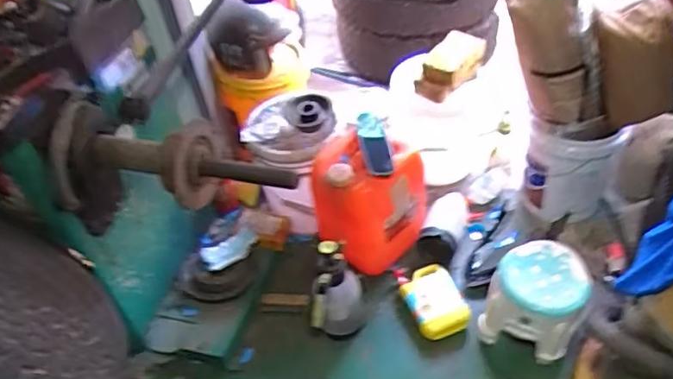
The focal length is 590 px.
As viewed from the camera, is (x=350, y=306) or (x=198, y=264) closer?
(x=350, y=306)

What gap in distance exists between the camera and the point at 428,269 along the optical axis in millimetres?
1712

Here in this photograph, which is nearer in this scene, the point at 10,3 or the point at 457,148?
the point at 10,3

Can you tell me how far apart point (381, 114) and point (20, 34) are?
3.758ft

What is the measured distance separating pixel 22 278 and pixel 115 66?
471 mm

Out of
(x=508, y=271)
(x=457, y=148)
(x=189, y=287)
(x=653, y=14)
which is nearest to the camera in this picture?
(x=653, y=14)

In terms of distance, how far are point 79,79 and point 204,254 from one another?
0.62m

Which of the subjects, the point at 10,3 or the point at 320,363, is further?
the point at 320,363

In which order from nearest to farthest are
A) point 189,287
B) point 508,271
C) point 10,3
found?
1. point 10,3
2. point 508,271
3. point 189,287

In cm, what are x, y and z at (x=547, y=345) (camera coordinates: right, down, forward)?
(54.6, 40.3, 144.9)

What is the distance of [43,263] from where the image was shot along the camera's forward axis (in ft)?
4.02

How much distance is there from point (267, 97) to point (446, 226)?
0.71 metres

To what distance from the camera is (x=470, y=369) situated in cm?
155.7

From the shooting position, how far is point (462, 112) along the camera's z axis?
1.81 metres

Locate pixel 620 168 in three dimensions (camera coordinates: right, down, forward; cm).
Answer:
(88.1, -6.4, 176.6)

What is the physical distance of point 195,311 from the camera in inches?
65.44

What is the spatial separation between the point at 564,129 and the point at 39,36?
1.25 metres

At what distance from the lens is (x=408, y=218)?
66.82 inches

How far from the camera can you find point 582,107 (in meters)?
1.50

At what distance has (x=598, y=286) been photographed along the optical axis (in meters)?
1.67

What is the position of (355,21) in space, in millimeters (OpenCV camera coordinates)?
(93, -717, 2629)

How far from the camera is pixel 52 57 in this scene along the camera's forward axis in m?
1.18

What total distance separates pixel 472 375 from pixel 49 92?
46.91 inches
